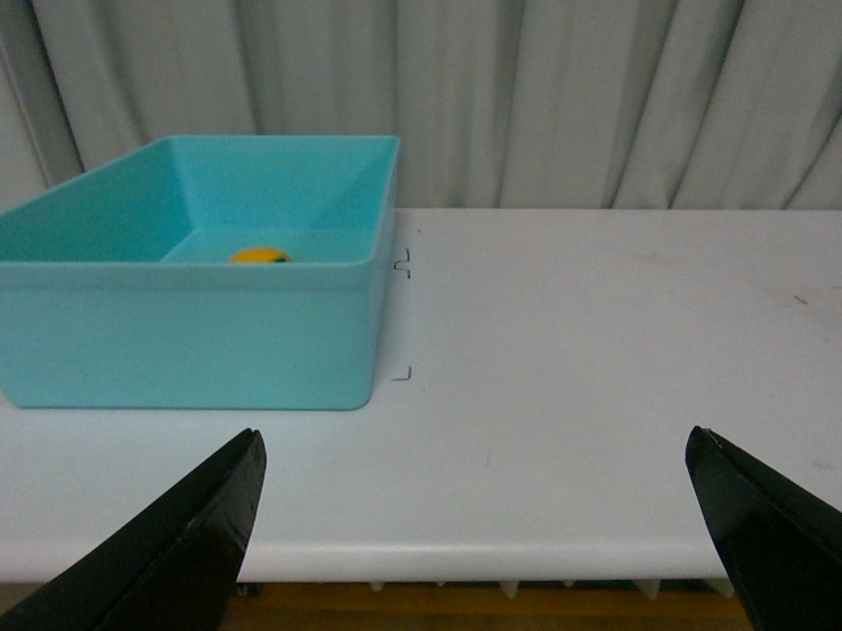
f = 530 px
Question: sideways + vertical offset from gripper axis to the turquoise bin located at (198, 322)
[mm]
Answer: 137 mm left, then 81 mm down

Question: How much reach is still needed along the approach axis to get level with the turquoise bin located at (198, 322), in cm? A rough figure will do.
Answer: 18 cm

